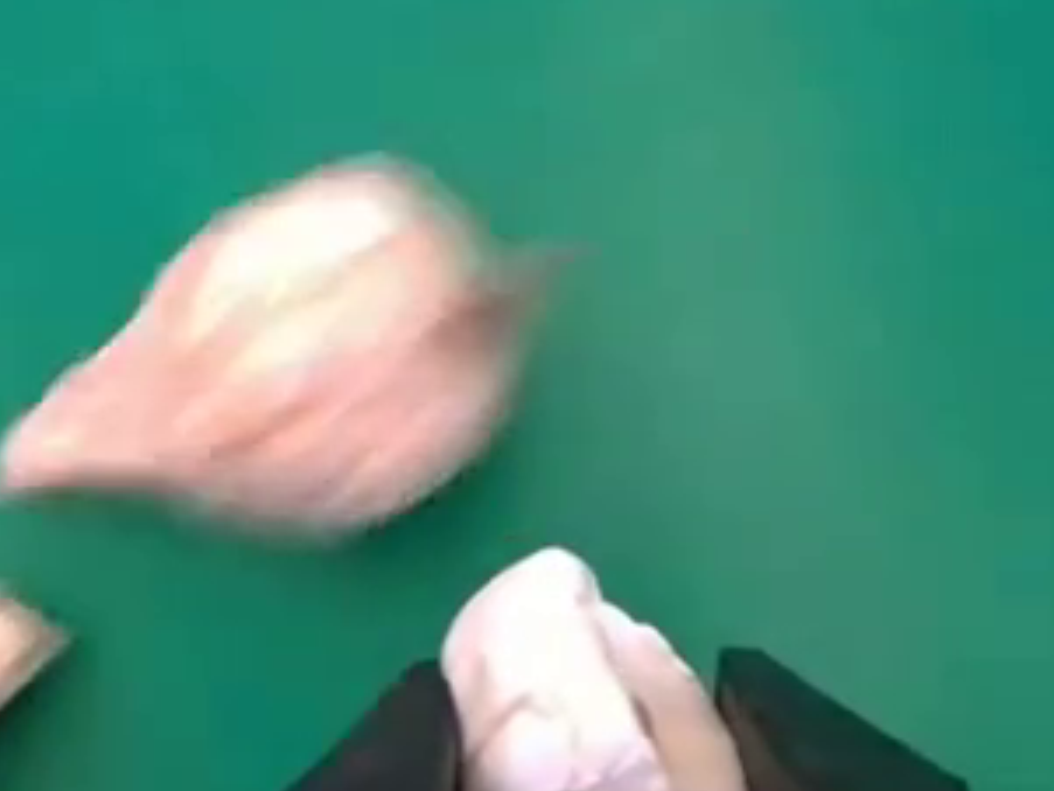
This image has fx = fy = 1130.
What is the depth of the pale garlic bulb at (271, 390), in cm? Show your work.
Actual size ≈ 3.6 cm
Edges: (157, 281), (398, 511)
Apparent size = √((398 - 157)² + (511 - 281)²) = 333 px
Depth = focal length · actual size / apparent size = 1130 · 3.6 / 333 = 12.2 cm
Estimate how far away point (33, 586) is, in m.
0.152
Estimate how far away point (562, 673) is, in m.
0.091
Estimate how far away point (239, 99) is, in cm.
16.2
